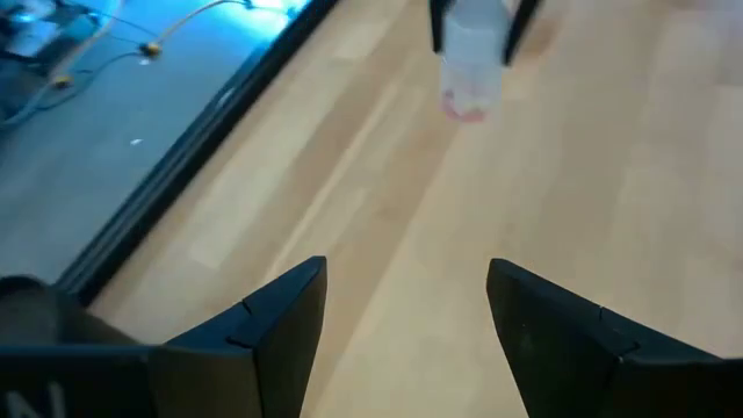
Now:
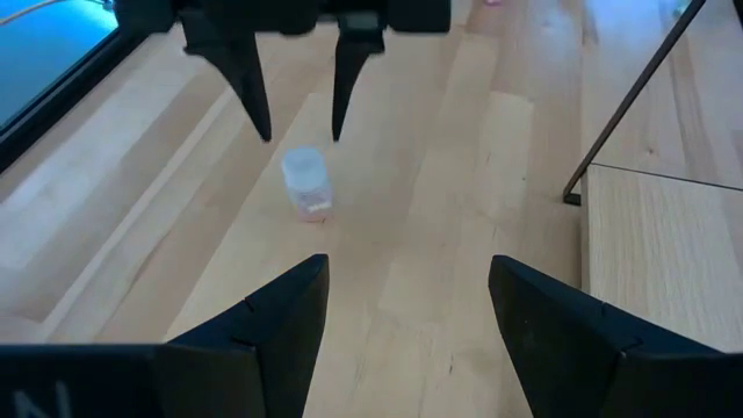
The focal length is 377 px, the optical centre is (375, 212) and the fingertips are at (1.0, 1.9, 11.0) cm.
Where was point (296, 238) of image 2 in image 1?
[475, 261]
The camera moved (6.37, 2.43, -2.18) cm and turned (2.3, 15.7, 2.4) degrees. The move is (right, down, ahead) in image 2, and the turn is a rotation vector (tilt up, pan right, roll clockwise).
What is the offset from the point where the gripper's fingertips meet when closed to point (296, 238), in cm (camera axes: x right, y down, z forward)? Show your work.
In image 1: (475, 261)
Lens distortion: small
With the camera's turn undone = (475, 261) rotated by (-2.3, -15.7, -2.4) degrees = (372, 273)
Shift in x = 372 − 296 = 76 px
Pixels from centre = 372 − 375 = -3 px
Depth = (focal length × move right − pixels from centre × move ahead) / shift = (377 × 6.37 − (-3) × (-2.18)) / 76 = (2401.49 − 6.54) / 76 = 2394.95 / 76 = 31.5 cm
Right of the camera = (x − centre x) × depth / focal length = (296 − 375) × 31.5 / 377 = -6.6 cm
Down from the camera = (y − centre y) × depth / focal length = (238 − 212) × 31.5 / 377 = 2.2 cm
From the fingertips = (right, down, depth) − fingertips = (-6.6, 2.2, 31.5) − (1.0, 1.9, 11.0) = (-7.6, 0.3, 20.5) cm
Between the fingers? no
